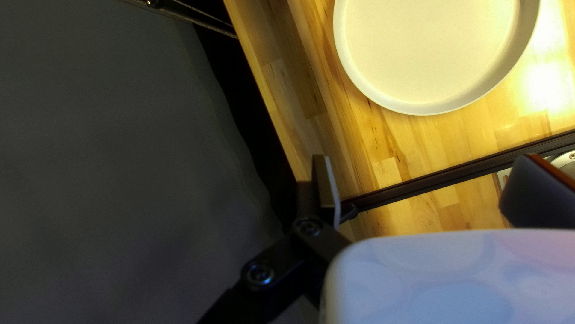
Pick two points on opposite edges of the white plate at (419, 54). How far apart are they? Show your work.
True span ~ 22.6 cm
Opposite edges: (339, 57), (519, 57)
Span in pixels = 519 - 339 = 180 px
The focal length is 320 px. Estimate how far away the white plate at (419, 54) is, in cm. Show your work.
Distance from the camera = focal length * true span / span in pixels = 320 * 22.6 / 180 = 40.2 cm
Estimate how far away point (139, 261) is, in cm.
36.9
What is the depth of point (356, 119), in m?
0.474
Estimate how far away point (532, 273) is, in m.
0.068
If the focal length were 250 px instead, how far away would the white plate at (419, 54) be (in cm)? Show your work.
Distance from the camera = focal length * true span / span in pixels = 250 * 22.6 / 180 = 31.4 cm
